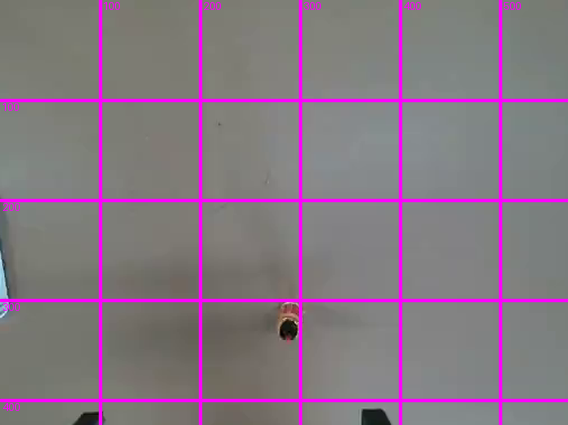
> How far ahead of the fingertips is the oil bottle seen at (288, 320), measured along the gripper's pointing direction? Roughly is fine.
16 inches
